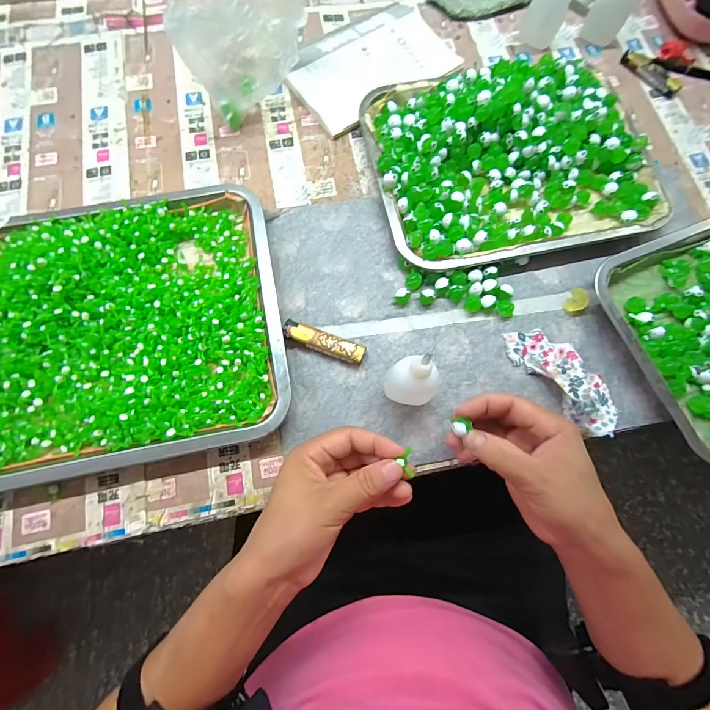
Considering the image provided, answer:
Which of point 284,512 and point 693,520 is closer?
point 284,512

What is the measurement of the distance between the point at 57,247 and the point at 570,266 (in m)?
0.503

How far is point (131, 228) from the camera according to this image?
1.128 feet

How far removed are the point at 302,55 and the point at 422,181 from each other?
23.1 cm

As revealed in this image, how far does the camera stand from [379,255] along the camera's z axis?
0.369m

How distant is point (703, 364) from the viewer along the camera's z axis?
0.322m

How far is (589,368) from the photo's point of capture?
0.342 m

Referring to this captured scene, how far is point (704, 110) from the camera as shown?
1.394 feet

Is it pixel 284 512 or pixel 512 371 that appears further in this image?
pixel 512 371

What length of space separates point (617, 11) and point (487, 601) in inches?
27.19

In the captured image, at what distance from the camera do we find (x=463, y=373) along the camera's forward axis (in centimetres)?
33.8

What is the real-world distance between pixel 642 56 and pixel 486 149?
0.843ft

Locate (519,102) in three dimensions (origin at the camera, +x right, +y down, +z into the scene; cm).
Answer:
(17.0, -26.1, 36.4)

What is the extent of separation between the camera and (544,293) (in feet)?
1.193

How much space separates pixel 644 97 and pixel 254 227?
1.605 ft

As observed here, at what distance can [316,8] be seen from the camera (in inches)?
18.08

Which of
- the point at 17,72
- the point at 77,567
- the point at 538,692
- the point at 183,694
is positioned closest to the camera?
the point at 183,694

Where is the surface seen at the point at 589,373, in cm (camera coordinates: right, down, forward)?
(22.7, 1.7, 34.1)

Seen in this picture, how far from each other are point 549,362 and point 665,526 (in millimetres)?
921

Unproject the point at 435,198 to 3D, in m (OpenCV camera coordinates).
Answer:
(0.083, -0.163, 0.365)

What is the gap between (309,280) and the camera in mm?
358

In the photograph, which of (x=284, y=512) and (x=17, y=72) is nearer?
(x=284, y=512)

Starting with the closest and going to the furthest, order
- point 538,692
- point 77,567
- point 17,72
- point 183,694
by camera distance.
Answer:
point 183,694
point 538,692
point 17,72
point 77,567
